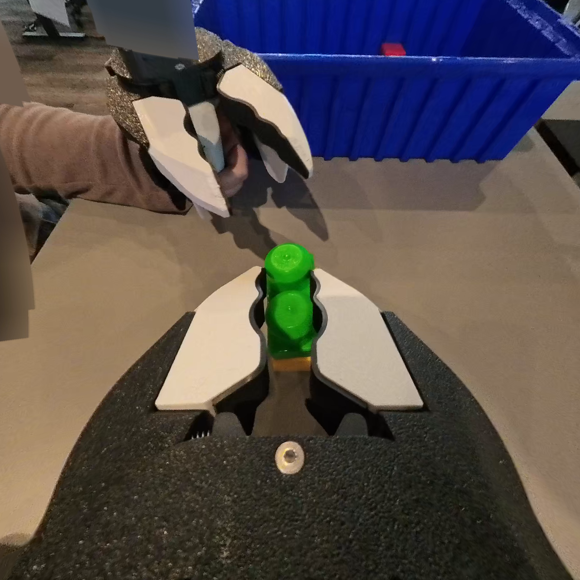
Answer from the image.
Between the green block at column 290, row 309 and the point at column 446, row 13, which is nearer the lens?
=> The green block at column 290, row 309.
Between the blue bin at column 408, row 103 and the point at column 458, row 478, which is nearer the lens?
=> The point at column 458, row 478.
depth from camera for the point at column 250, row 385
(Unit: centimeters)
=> 6.8 centimeters.
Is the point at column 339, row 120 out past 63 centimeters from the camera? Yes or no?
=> No.
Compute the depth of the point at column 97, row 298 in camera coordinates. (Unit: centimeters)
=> 21.7 centimeters.
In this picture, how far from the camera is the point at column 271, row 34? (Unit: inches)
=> 15.1 inches.
